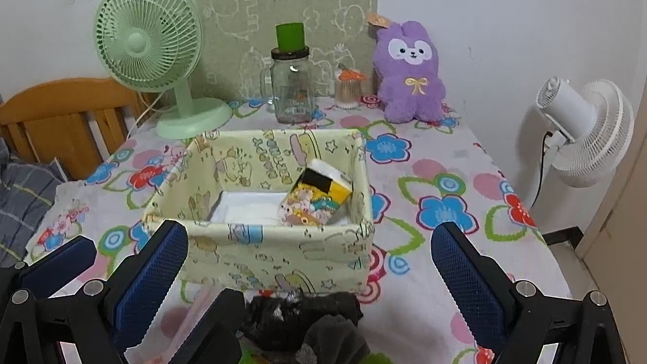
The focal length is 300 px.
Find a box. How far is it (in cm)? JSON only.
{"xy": [325, 259], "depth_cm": 22.7}
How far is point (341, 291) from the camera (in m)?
0.25
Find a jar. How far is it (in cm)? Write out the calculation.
Location: (290, 72)
Opposite edges: (272, 86), (311, 83)
Span in pixels = sqrt((311 - 272)^2 + (86 - 83)^2) = 39 px
Real span: about 7.2 cm
Depth = focal length * real span / span in pixels = 300 * 7.2 / 39 = 55.4 cm
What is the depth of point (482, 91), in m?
0.67
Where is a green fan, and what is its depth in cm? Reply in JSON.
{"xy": [147, 21], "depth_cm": 40.3}
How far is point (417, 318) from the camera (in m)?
0.23
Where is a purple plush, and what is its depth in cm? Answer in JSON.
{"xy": [412, 89], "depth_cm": 52.9}
